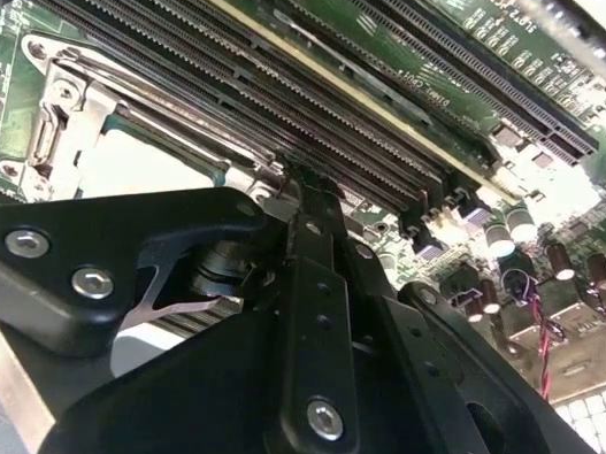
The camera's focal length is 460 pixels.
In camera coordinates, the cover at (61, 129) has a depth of 14.3cm.
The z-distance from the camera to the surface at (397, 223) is 16.7cm.
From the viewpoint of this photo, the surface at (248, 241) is 10.9cm away.
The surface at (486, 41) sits 12.0cm from the camera.
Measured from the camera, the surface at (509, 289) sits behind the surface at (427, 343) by 7.4cm.
